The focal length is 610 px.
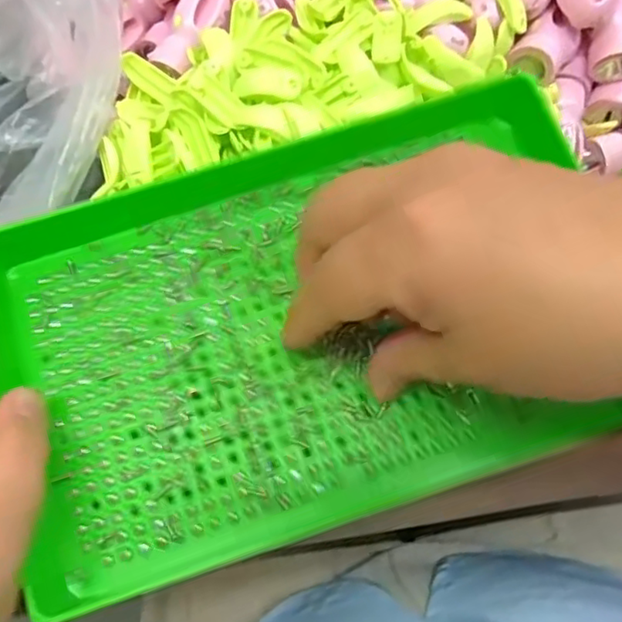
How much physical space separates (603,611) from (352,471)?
204mm

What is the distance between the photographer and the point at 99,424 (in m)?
0.242

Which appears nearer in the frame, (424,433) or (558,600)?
(424,433)

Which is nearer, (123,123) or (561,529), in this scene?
(123,123)

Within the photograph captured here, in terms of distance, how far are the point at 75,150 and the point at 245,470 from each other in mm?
190

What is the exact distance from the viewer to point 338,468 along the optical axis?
240 mm

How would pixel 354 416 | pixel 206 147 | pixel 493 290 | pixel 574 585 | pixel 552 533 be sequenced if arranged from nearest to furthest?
pixel 493 290
pixel 354 416
pixel 206 147
pixel 574 585
pixel 552 533

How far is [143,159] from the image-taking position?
32.6 cm

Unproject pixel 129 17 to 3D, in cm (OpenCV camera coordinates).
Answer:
(-11.6, -18.6, 38.2)

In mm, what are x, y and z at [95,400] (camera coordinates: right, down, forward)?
(-88, 37, 245)

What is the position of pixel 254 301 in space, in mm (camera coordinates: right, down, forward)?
(-24, -4, 258)

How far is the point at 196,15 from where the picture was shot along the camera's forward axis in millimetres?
361

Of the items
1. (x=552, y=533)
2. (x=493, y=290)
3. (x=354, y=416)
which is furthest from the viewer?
(x=552, y=533)

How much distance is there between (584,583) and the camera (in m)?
0.373

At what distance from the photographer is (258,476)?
237mm

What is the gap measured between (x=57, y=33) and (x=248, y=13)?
0.110 metres

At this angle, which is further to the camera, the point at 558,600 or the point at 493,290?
the point at 558,600

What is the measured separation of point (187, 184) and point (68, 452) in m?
0.125

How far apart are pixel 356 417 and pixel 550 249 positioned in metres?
0.113

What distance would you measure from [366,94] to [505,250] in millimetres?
197

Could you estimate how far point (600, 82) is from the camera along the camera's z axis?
38.8 cm

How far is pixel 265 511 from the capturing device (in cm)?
23.4

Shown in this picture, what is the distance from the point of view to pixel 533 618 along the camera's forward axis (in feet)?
1.077
